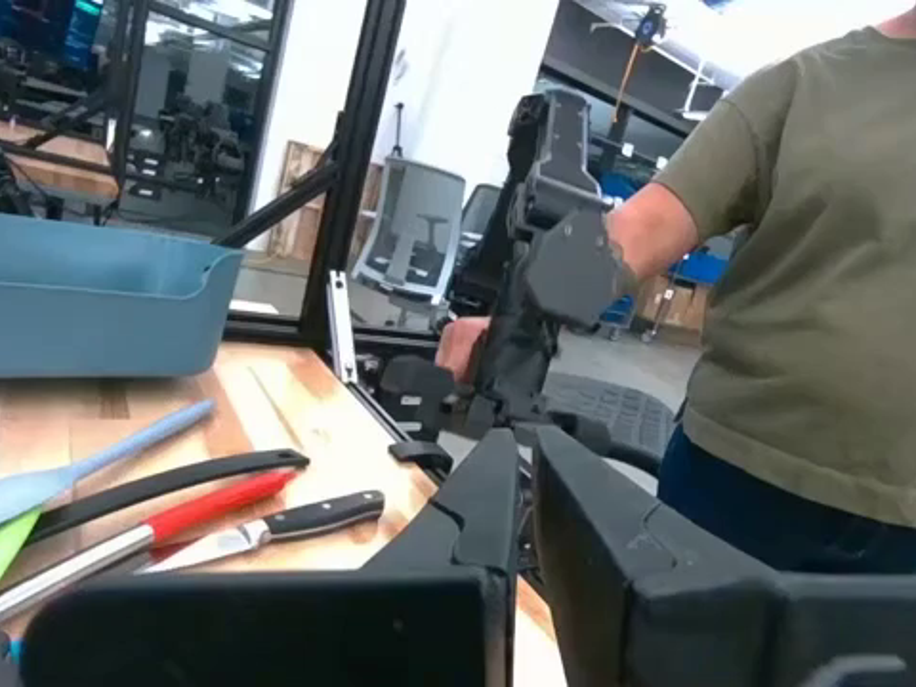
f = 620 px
Q: From the camera's perspective, is 'to the right of the blue spatula near [8, 497]' a wrong description of where the blade near [233, 541] is?
A: no
Q: To push the blade near [233, 541] closer to the blue spatula near [8, 497], which way in the camera image should the gripper shove it, left or right?
A: left
